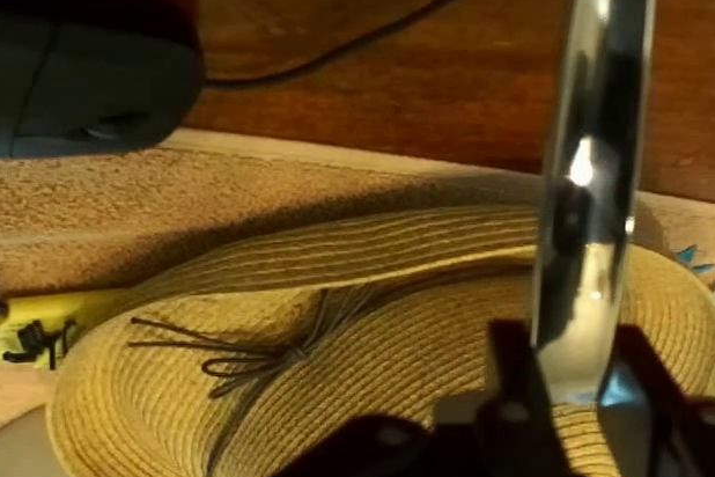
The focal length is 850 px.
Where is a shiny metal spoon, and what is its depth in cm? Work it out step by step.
Location: (599, 120)
Opposite edges: (555, 127), (641, 137)
Apparent size = √((641 - 555)² + (137 - 127)²) = 87 px
Actual size ≈ 1.5 cm
Depth = focal length · actual size / apparent size = 850 · 1.5 / 87 = 14.7 cm
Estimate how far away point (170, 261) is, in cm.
34.2
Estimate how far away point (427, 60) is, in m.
0.260
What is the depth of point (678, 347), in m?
0.412
